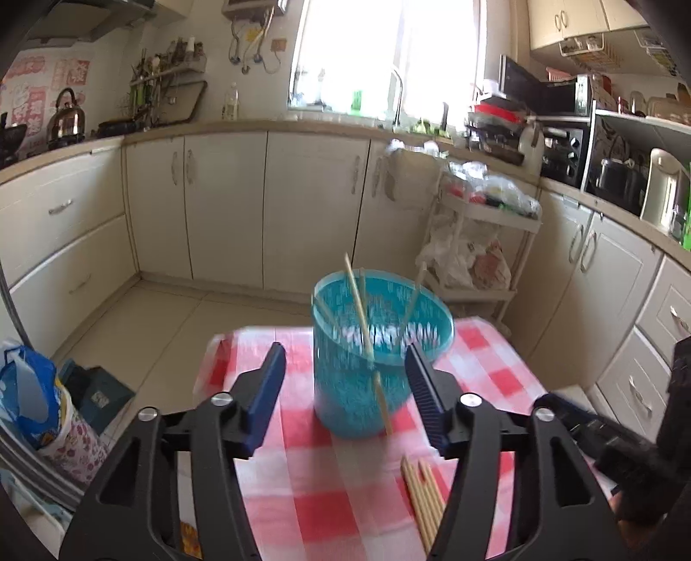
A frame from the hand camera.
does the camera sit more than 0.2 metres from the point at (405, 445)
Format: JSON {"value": true}
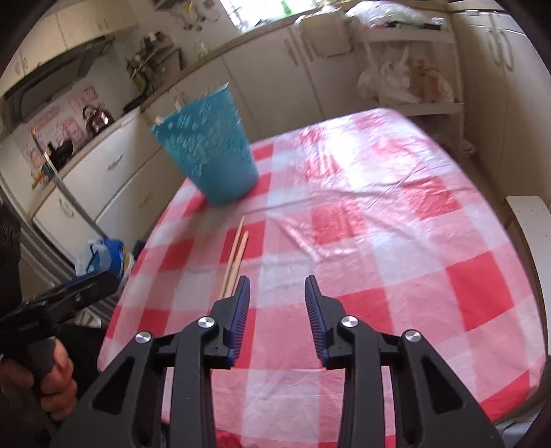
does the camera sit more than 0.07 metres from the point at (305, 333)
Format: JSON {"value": true}
